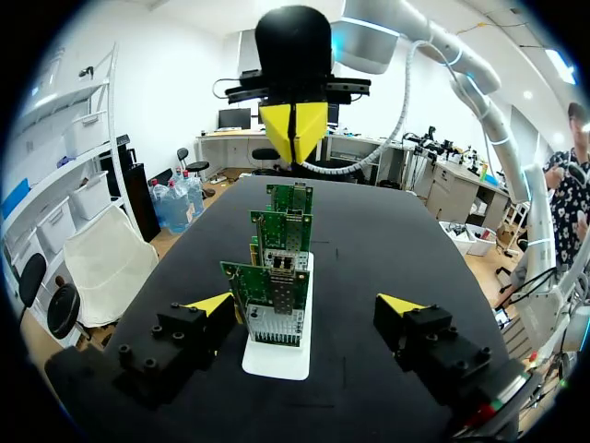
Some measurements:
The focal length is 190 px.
[INFO] the spot at (149, 185) compared to the spot at (409, 148), nearer: The spot at (149, 185)
[INFO] nearer the camera, the spot at (147, 138) or the spot at (361, 253): The spot at (361, 253)
[INFO] proximity winner the spot at (287, 281) vs the spot at (265, 340): The spot at (287, 281)
[INFO] the spot at (311, 246) depth from viewpoint: 0.387 m
[INFO] d(the spot at (149, 185), the spot at (311, 246)): 2.093 m
